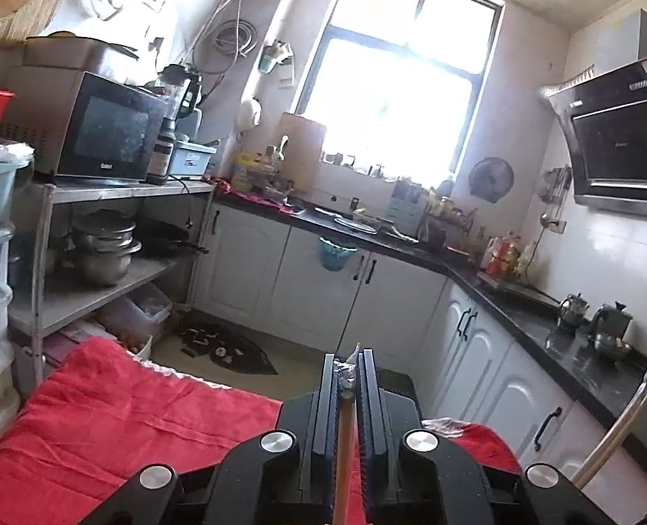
The camera sees pixel (x=150, y=172) at a depth of 1.23 metres.
Taking depth into account, pixel (x=433, y=19) and pixel (x=476, y=263) are 1.72 metres apart.
Pixel (x=294, y=336) lies at a distance from pixel (x=625, y=256) of about 1.65 metres.
Pixel (x=288, y=247) and pixel (x=150, y=172) sit about 0.82 metres from each other.
